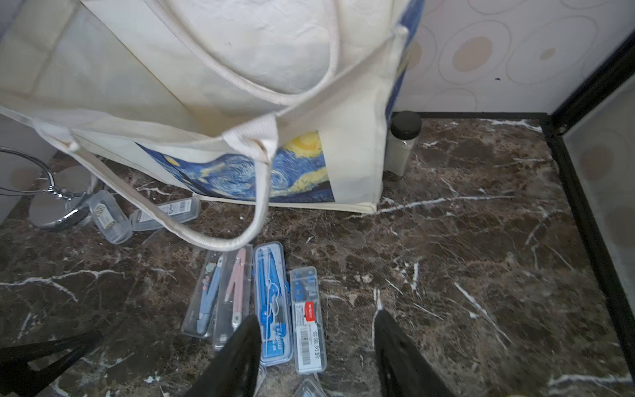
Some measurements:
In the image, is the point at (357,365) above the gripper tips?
No.
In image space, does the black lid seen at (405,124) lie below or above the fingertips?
Above.
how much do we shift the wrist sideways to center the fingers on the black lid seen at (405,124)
12.8 cm to the right.
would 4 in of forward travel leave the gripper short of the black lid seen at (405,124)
Yes.
